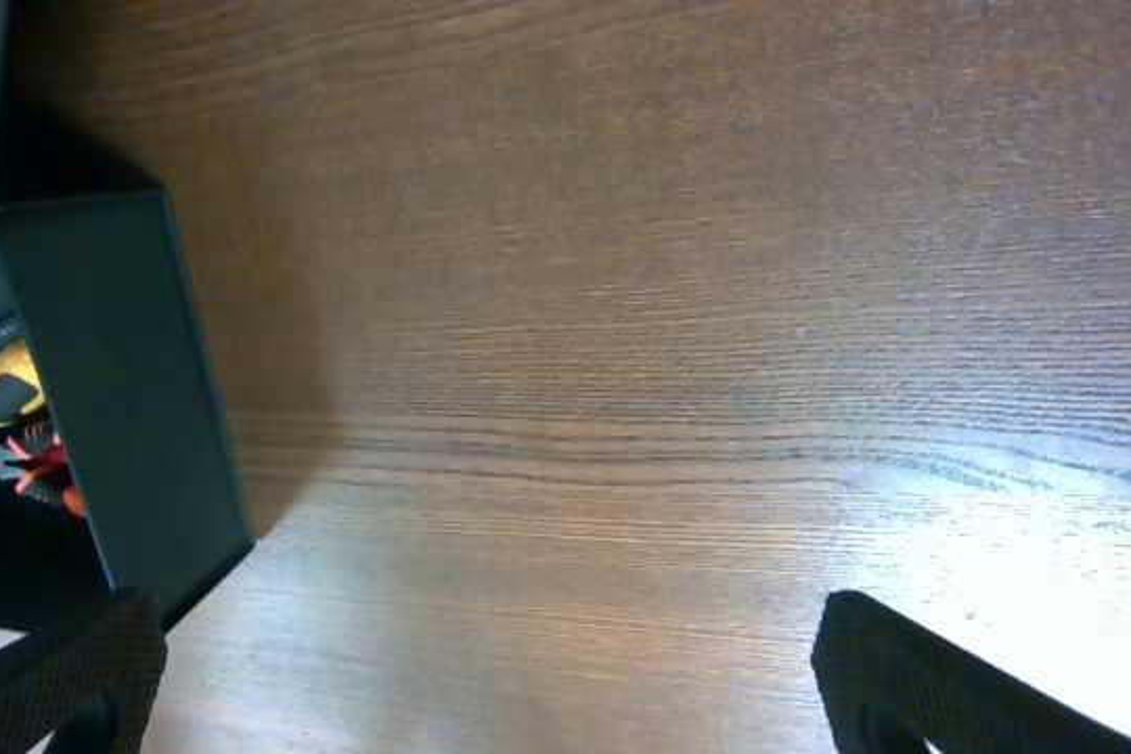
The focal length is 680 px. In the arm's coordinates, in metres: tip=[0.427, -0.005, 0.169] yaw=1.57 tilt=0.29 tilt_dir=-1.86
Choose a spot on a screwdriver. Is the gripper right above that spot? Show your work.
Screwdriver: at (7, 398)
Spot straight below the gripper: (619, 313)
Offset right in the picture ≈ -0.285 m
Offset up in the picture ≈ -0.055 m
Picture right, in the arm's axes = (cos(yaw), sin(yaw)) = (cos(1.57), sin(1.57)) = (0.001, 1.000)
Picture up, in the arm's axes = (-sin(yaw), cos(yaw)) = (-1.000, 0.001)
Move = offset right × picture right + offset up × picture up = -0.285 × (0.001, 1.000) + (-0.055) × (-1.000, 0.001) = (0.055, -0.285) m
New position = tip + move = (0.427, -0.005) + (0.055, -0.285) = (0.482, -0.290) m
Length of the move = √(0.055² + (-0.285)²) = 0.290 m
Lined up (within 0.02 m)? 0.290 ≥ 0.02, so no
